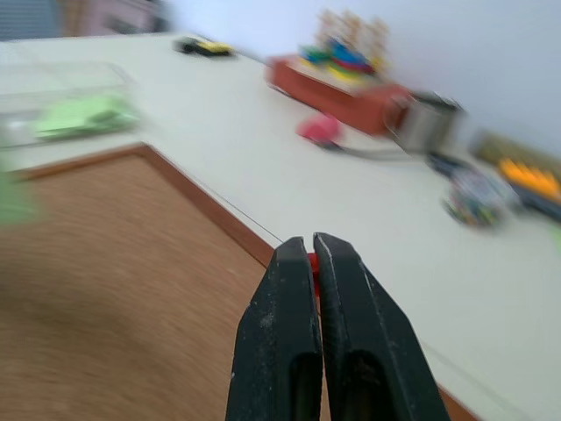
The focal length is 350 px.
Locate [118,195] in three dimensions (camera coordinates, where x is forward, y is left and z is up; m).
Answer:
(0.311, 0.143, 0.016)

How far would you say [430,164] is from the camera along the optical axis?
0.534m

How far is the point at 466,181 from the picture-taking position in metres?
0.429

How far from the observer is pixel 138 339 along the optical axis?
202mm

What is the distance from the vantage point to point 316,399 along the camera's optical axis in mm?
61

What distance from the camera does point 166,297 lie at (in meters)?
0.230

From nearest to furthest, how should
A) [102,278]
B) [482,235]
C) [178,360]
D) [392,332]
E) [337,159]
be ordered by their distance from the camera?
1. [392,332]
2. [178,360]
3. [102,278]
4. [482,235]
5. [337,159]

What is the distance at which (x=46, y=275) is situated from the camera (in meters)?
0.227

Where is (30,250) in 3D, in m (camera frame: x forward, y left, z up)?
(0.242, 0.175, -0.027)

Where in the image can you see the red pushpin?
[312, 259]

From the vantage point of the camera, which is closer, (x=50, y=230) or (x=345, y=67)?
(x=50, y=230)

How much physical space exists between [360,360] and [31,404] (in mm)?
183

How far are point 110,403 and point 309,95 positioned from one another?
55.3cm

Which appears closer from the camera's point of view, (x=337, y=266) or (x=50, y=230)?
(x=337, y=266)

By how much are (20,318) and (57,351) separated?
35 mm

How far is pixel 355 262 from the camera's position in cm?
7.7

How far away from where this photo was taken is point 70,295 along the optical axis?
218mm

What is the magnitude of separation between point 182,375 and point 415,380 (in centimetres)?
16.6
